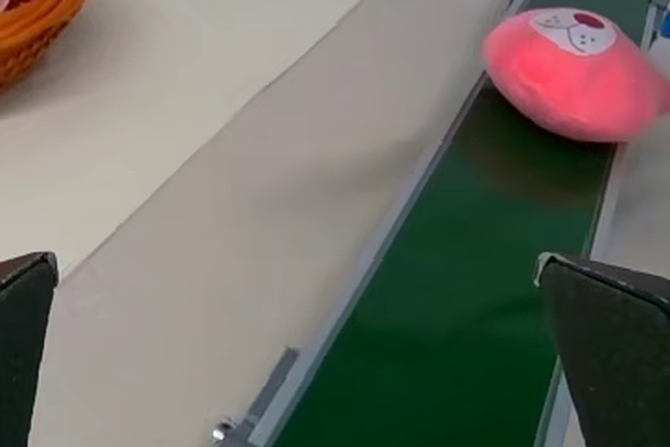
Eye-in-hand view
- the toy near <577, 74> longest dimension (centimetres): 8.8
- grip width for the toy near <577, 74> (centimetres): 6.3
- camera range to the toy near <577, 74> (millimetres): 357
